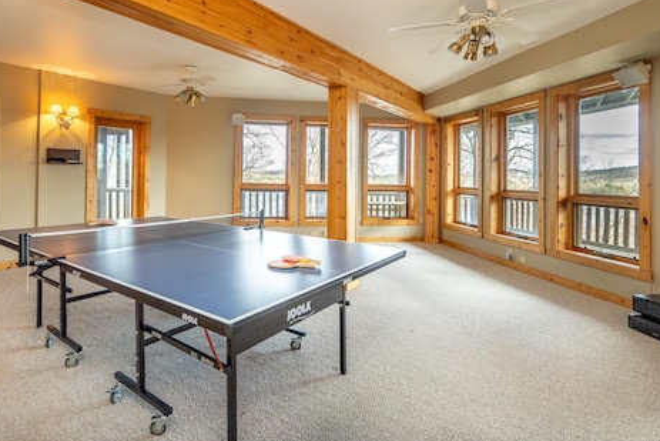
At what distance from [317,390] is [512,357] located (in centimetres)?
141

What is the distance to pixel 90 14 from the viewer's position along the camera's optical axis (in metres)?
2.91

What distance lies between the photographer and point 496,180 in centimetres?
586

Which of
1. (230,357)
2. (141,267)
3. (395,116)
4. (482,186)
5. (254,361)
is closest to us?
(230,357)

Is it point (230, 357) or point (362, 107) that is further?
point (362, 107)

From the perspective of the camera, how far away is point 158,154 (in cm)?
588

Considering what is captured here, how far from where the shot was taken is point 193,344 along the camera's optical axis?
2.64m

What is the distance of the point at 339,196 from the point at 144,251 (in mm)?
2334

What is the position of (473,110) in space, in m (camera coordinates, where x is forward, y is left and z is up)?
(6.11, -2.25, 1.76)

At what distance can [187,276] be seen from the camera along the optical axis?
1.74 metres

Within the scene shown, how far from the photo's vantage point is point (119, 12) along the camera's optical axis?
6.66ft

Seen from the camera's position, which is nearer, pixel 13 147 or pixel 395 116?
pixel 13 147

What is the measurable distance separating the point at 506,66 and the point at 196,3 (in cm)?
364

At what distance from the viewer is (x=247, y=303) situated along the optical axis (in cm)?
141

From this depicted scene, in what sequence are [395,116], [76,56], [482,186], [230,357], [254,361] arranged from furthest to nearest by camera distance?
[395,116] → [482,186] → [76,56] → [254,361] → [230,357]

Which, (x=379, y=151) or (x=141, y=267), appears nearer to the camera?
(x=141, y=267)

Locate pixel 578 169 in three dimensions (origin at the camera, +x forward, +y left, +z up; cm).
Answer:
(471, -287, 62)

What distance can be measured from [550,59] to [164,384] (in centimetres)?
439

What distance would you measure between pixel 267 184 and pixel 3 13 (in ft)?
14.4

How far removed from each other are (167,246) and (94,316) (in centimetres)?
120

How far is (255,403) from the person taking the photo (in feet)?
6.67

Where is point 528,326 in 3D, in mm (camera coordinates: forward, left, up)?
(3332, -1597, -849)

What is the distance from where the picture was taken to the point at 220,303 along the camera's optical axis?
1.39m
